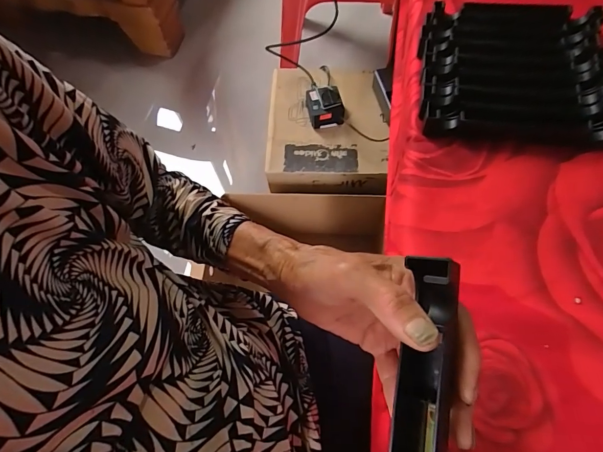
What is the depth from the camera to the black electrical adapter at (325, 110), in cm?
81.9
